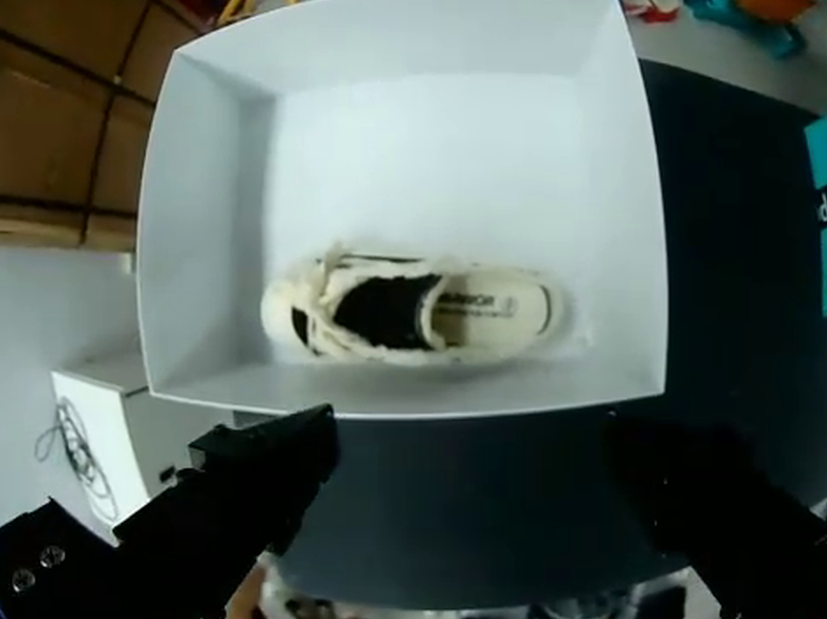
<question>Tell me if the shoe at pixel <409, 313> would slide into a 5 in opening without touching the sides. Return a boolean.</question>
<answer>true</answer>
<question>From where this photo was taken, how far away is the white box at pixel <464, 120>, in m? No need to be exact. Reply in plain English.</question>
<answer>The camera is separated from the white box at pixel <464, 120> by 0.34 m.</answer>
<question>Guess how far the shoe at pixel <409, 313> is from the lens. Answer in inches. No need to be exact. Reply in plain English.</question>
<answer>Along the camera's viewing axis, the shoe at pixel <409, 313> is 11 in out.</answer>
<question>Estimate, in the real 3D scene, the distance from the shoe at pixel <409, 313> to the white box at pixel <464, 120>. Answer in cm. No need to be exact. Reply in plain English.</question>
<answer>The distance from the shoe at pixel <409, 313> to the white box at pixel <464, 120> is 20 cm.</answer>
